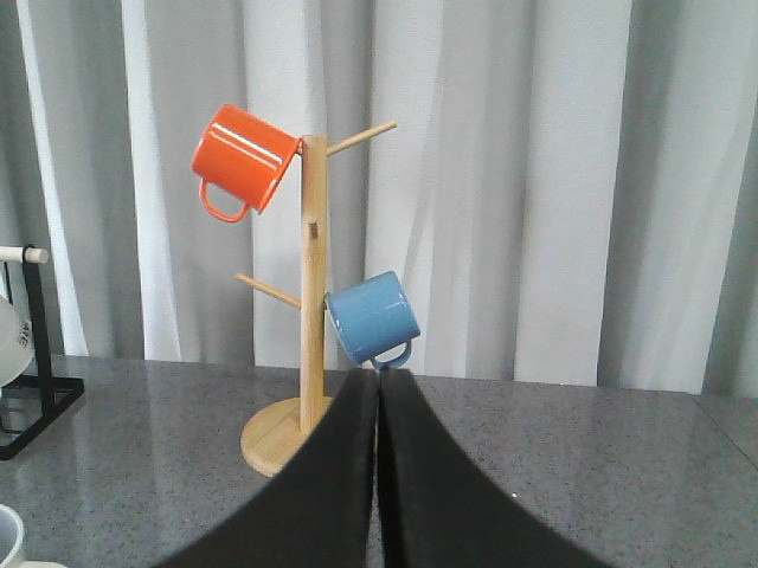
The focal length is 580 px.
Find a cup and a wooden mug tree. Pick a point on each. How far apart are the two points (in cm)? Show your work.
Cup: pixel (243, 154), depth ~ 45.6 cm
Wooden mug tree: pixel (277, 431), depth ~ 56.4 cm
Difference in the image plane ~ 24.6 cm
Depth difference = 56.4 - 45.6 = 10.8 cm
Straight-line distance = sqrt(difference in the image plane**2 + depth difference**2) = sqrt(24.6**2 + 10.8**2) = 26.9 cm
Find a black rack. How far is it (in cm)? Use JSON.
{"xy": [36, 399], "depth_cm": 60.2}
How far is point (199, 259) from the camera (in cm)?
70.1
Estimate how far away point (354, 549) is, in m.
0.070
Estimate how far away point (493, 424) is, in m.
0.609
